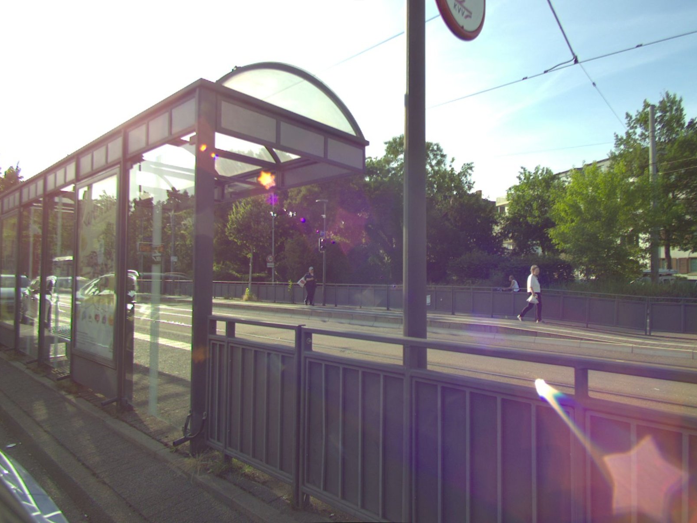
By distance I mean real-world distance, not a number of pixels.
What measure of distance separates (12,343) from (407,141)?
306 inches

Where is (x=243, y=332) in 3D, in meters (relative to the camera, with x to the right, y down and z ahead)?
(-2.93, 1.92, 12.26)

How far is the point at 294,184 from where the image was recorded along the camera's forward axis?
514cm

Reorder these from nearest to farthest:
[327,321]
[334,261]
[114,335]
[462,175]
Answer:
[114,335] < [327,321] < [334,261] < [462,175]

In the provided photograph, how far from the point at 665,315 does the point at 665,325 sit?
0.24 meters

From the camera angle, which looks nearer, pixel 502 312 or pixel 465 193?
pixel 502 312

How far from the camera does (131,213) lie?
4.03 meters

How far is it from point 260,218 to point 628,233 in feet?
63.8

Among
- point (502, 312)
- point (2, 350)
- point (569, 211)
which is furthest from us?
point (569, 211)

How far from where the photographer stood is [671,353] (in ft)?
27.3

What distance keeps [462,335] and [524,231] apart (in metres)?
20.3

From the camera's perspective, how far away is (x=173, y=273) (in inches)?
1985

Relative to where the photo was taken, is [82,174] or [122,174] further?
[82,174]

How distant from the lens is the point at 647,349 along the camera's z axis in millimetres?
8605

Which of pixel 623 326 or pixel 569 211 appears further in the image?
pixel 569 211

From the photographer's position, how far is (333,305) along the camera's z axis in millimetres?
18784

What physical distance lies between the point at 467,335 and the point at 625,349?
3.61m

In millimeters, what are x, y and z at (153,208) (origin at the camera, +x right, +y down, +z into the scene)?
(-1579, -413, 3575)

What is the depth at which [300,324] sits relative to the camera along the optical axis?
1454cm

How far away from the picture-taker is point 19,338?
6781 millimetres

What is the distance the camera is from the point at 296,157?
16.8 feet

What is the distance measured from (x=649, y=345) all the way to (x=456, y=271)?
1888cm

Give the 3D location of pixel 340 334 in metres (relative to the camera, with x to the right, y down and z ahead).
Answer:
(-0.21, 1.94, 11.83)
